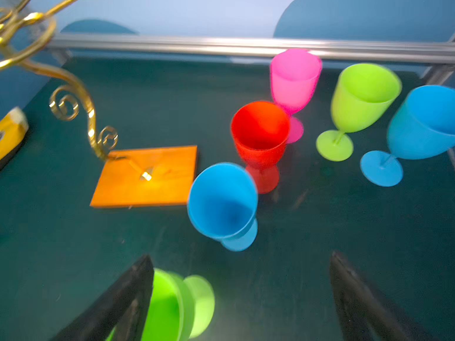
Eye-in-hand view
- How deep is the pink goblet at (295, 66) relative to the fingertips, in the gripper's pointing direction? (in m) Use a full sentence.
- The gripper's remaining advance to be level with the pink goblet at (295, 66) is 0.338 m.
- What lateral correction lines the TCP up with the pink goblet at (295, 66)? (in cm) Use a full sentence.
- The left/right gap between the gripper fingers and the pink goblet at (295, 66) measures 11.3 cm right.
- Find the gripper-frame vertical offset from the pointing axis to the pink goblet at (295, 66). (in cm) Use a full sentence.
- The up/down offset of the pink goblet at (295, 66) from the tool axis, in gripper coordinates, is 5.0 cm up.
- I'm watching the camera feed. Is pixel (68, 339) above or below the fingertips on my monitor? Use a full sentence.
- In the image, pixel (68, 339) is below the fingertips.
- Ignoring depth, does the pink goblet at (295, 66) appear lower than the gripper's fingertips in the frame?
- No.
